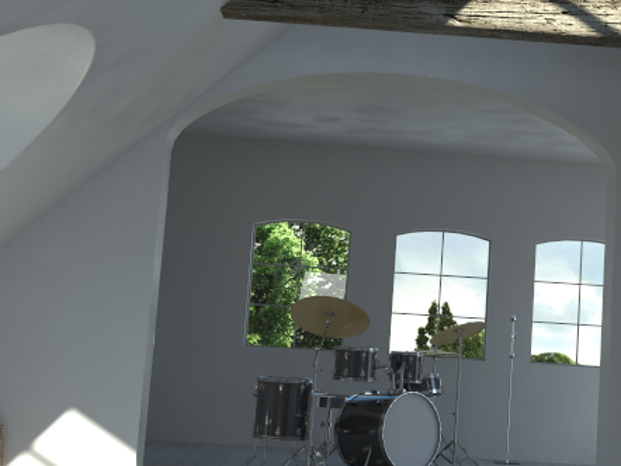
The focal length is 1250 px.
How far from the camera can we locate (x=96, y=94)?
5.79 metres

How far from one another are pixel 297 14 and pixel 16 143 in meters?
1.41

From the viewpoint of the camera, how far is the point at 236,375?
12.1 metres

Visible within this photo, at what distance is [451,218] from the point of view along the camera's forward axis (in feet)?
40.0

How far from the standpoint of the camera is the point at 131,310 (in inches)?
277

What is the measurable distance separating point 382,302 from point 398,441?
2630 mm

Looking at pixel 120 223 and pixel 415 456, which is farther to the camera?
pixel 415 456

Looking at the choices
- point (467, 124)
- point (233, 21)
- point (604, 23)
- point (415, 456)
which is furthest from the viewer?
point (467, 124)

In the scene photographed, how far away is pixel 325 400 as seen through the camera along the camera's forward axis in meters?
10.5

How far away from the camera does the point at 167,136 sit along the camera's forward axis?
7133 millimetres

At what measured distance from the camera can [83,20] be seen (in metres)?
4.85

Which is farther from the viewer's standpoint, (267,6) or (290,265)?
(290,265)

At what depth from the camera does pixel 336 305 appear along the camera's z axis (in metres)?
9.55

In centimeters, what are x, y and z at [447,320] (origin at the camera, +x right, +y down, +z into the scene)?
(135, 86, 1222)

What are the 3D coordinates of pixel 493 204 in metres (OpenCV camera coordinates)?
(1.81, -0.28, 12.19)

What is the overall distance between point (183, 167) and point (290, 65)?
532 cm

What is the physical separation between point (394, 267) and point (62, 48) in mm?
7339

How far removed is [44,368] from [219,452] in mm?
4465

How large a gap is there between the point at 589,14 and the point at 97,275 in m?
3.07

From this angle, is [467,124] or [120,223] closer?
[120,223]

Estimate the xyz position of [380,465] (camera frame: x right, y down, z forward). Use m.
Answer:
(0.55, 1.80, 9.77)

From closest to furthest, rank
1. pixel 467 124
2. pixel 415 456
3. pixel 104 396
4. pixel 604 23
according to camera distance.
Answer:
pixel 604 23
pixel 104 396
pixel 415 456
pixel 467 124

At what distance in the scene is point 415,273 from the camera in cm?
1227
